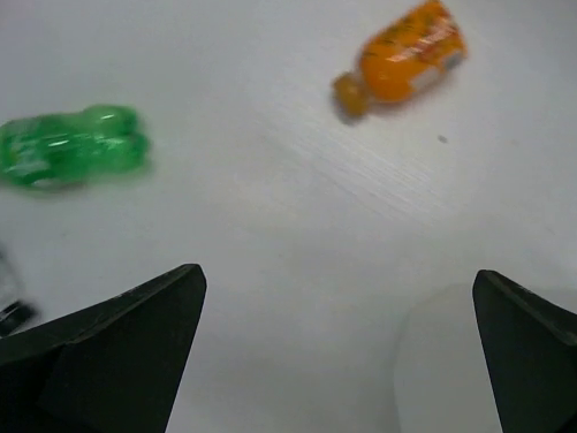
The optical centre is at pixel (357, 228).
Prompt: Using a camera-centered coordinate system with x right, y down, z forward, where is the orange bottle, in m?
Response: (0.052, -0.153, 0.385)

